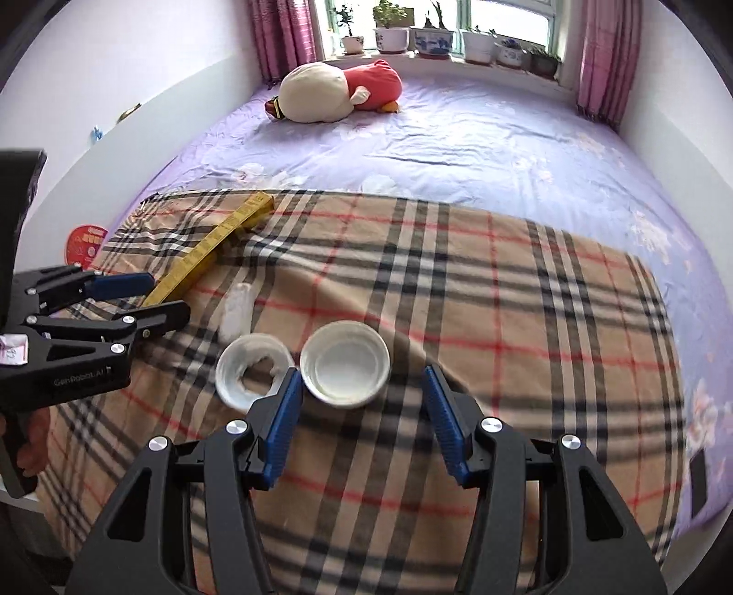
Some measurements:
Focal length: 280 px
### Identify whichever of the spot at <153, 237> and the whole cup @ <346, 370> lies farther from the camera. Return JSON.
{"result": "spot at <153, 237>"}

### Say how far the purple sheet @ <458, 137> is from the whole cup @ <346, 370>. Use mm. Return JSON.
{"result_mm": 939}

### From where this photo was taken, how far away is the small pale wrapper @ <237, 309>, in mm? Return JSON.
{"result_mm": 147}

### What's the distance from my viewpoint to the spot at <261, 480>, in mm? Return JSON.
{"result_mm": 62}

### How far from the camera would you say the purple sheet @ <458, 137> is, in mm? Return JSON.
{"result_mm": 791}

### Depth of the spot at <507, 498> from the viewer, in mm? Return JSON.
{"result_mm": 47}

### Find the distance between the spot at <438, 290> and the camera. Use mm. Return JSON.
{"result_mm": 156}

### Say the depth of the spot at <295, 66>. Use mm. Return JSON.
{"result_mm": 1149}

